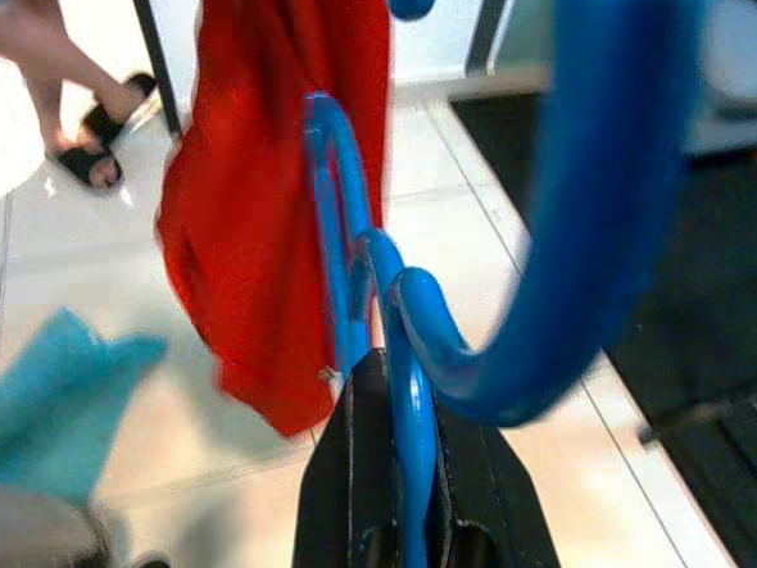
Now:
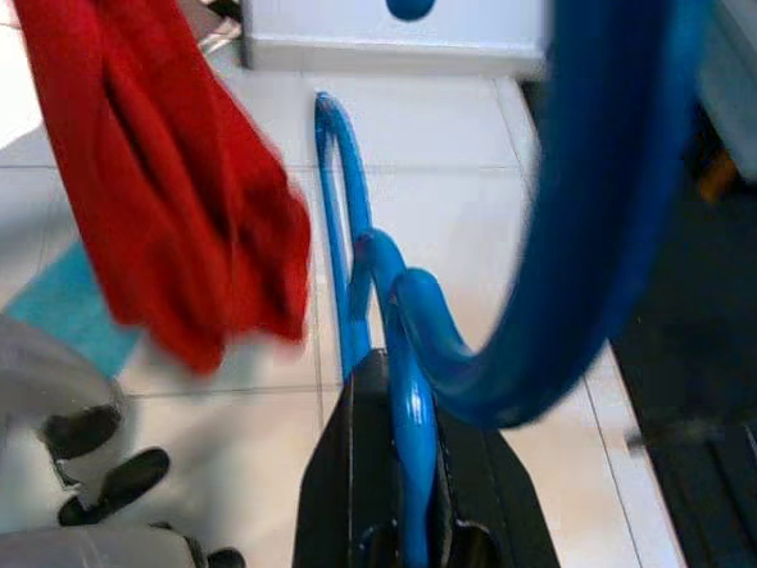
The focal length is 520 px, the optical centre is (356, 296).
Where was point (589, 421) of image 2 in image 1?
[594, 421]
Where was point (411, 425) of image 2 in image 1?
on the gripper
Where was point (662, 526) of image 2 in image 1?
[695, 519]
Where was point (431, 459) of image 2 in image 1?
on the gripper
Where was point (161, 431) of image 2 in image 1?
[153, 537]
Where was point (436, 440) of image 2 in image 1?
on the gripper
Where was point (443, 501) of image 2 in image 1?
on the gripper
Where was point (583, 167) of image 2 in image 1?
on the gripper
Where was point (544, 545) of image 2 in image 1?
on the gripper
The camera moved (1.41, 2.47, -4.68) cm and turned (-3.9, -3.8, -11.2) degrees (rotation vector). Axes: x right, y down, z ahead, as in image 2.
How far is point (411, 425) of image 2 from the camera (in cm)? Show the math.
In image 1: it moves with the camera, so can't triangulate
Depth: about 6.9 cm
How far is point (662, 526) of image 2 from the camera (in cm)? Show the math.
In image 1: (695, 519)
Lens distortion: small
Without the rotation = (695, 519) rotated by (3.9, 3.8, 11.2) degrees = (686, 552)
Shift in y = 552 - 526 = 26 px
Pixels from centre = 552 - 296 = 256 px
Depth = (focal length * move down - pixels from centre * move ahead) / shift = (520 * 2.47 - 256 * (-4.68)) / 26 = (1284.4 - (-1198.08)) / 26 = 2482.48 / 26 = 95.5 cm
